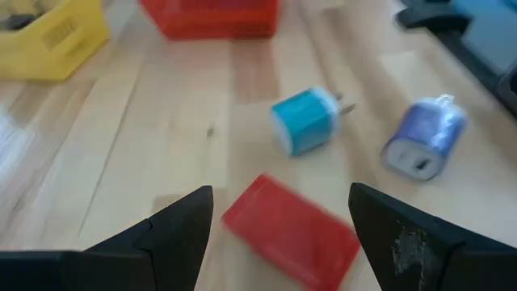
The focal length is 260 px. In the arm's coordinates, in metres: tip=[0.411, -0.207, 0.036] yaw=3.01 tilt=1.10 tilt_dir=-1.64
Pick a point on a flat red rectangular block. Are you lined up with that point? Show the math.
Flat red rectangular block: pixel (292, 230)
Going straight down, the gripper lands at: (286, 221)
Gap right in the image ≈ 0.003 m
Gap up in the image ≈ -0.006 m
Image right, in the arm's axes = (cos(yaw), sin(yaw)) = (cos(3.01), sin(3.01)) = (-0.991, 0.131)
Image up, in the arm's axes = (-sin(yaw), cos(yaw)) = (-0.131, -0.991)
Move = gap right × image right + gap up × image up = 0.003 × (-0.991, 0.131) + (-0.006) × (-0.131, -0.991) = (-0.002, 0.006) m
New position = tip + move = (0.411, -0.207) + (-0.002, 0.006) = (0.409, -0.201) m
Distance to move = √((-0.002)² + 0.006²) = 0.006 m
Lined up (within 0.02 m)? 0.006 < 0.02, so yes
